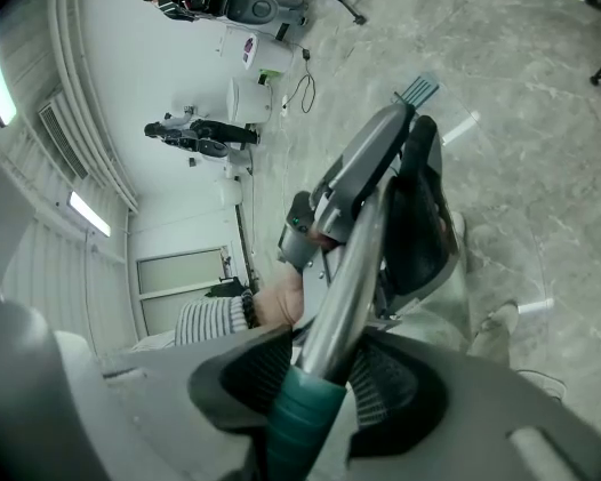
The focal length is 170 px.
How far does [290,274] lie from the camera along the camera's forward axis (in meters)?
0.152

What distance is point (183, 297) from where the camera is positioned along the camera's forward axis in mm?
3283

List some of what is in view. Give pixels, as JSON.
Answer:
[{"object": "silver handle", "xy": [341, 282]}]

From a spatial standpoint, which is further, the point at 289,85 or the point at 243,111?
the point at 243,111

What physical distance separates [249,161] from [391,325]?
3177 mm

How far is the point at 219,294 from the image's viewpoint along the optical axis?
333.1 centimetres

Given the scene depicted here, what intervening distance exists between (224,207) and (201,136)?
2.081 m

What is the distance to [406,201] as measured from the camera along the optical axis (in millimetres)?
103

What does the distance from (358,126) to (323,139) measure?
330mm

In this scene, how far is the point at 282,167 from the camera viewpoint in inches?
68.74

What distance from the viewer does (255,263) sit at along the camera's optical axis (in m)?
3.445

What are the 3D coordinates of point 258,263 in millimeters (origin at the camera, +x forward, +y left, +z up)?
(3191, 780, -424)

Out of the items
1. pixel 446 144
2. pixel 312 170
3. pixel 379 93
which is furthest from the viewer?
pixel 312 170

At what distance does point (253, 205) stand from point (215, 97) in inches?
72.58

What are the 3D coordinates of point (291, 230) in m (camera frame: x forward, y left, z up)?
(0.144, 0.007, 0.009)

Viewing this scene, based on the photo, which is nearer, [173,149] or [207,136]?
[207,136]

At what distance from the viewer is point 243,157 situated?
276.9cm

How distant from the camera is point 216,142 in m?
2.110
